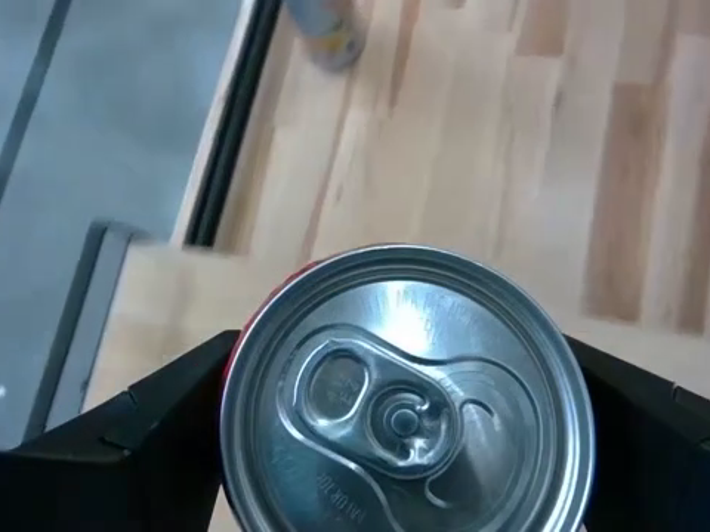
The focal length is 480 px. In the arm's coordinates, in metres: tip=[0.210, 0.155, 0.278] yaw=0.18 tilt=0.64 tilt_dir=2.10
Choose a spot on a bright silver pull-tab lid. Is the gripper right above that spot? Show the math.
Bright silver pull-tab lid: at (407, 398)
Going straight down, the gripper lands at: (387, 353)
Gap right in the picture ≈ 0.007 m
Gap up in the picture ≈ -0.009 m
Picture right, in the arm's axes = (cos(yaw), sin(yaw)) = (cos(0.18), sin(0.18)) = (0.984, 0.179)
Picture up, in the arm's axes = (-sin(yaw), cos(yaw)) = (-0.179, 0.984)
Move = gap right · picture right + gap up · picture up = 0.007 · (0.984, 0.179) + (-0.009) · (-0.179, 0.984) = (0.008, -0.008) m
Target = tip + move = (0.210, 0.155) + (0.008, -0.008) = (0.218, 0.147) m
Length of the move = √(0.008² + (-0.008)²) = 0.011 m
Lined up (within 0.02 m)? 0.011 < 0.02, so yes
